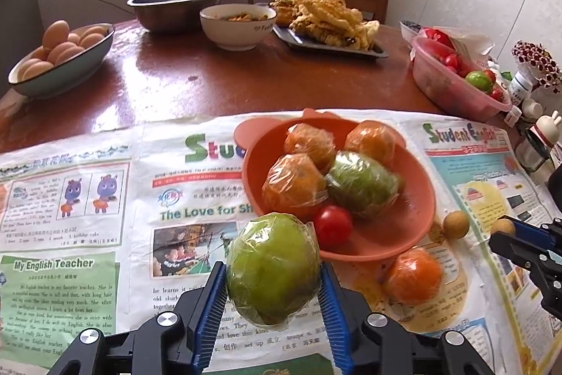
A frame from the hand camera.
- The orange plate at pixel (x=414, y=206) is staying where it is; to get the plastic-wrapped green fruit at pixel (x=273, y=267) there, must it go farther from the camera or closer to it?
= farther
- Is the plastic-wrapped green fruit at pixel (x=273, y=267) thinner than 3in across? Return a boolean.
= true
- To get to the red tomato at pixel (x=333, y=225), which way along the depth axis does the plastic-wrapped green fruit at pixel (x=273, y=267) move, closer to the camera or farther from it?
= farther
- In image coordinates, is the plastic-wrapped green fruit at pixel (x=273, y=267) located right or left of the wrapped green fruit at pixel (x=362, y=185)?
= left
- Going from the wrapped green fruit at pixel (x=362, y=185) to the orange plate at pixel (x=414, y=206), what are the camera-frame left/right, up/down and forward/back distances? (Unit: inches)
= right 2.3, down 0.6, forward 1.2
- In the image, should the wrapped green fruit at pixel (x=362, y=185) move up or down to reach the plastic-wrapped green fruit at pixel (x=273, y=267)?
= down
